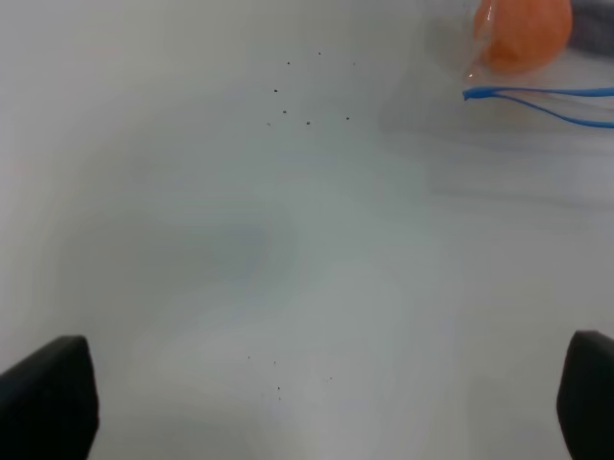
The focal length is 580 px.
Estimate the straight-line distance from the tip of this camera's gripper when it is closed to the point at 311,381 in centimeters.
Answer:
12.4

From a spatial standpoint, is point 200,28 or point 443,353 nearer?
point 443,353

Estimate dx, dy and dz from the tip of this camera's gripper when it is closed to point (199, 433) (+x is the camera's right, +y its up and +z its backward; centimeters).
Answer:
(-4.8, -5.0, -10.9)

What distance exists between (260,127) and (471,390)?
0.167 m

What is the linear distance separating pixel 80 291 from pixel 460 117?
0.213 m

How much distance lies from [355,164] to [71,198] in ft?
0.463

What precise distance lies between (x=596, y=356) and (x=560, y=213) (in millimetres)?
191

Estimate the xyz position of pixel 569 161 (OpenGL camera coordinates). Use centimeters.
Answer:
(13.3, 3.7, -30.3)

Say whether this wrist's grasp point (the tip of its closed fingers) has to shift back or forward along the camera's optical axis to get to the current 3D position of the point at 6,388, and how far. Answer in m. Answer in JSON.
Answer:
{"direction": "back", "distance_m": 0.026}

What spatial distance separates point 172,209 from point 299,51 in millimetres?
125

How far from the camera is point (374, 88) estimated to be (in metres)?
0.327

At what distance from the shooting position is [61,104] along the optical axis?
31.3 cm

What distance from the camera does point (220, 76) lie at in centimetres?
32.7

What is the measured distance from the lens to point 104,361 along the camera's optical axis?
24.9 cm

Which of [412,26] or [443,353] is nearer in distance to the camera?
[443,353]

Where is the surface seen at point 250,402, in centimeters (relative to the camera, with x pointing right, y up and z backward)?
(-2.5, -6.9, -23.9)

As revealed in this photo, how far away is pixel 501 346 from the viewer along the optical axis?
0.820 feet

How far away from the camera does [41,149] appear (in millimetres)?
299

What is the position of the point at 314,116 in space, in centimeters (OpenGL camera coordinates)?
(0.1, 6.3, -31.4)

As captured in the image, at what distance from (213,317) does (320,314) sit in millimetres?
48

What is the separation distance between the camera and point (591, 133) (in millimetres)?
314

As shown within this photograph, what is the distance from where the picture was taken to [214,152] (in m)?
0.300

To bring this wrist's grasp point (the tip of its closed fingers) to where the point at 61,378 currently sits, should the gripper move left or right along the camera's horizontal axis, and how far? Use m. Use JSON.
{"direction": "left", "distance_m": 0.050}

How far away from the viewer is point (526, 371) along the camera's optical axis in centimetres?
24.4
